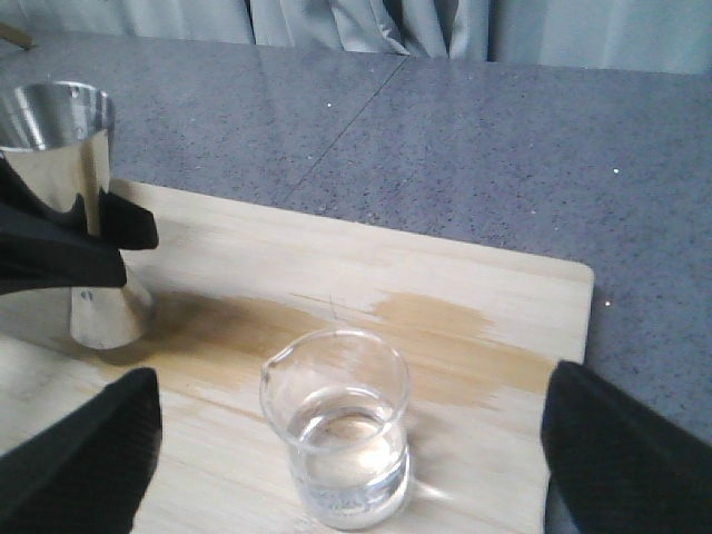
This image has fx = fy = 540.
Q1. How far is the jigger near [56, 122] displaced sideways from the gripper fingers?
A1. left by 116 millimetres

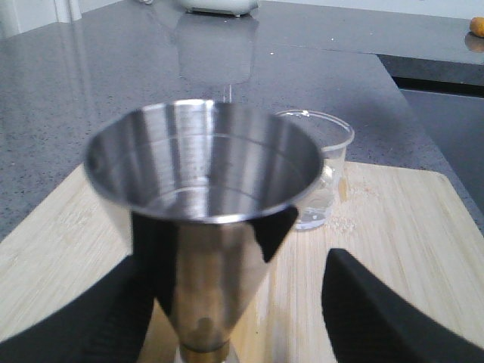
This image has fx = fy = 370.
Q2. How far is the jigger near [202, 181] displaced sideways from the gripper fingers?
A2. left by 10 millimetres

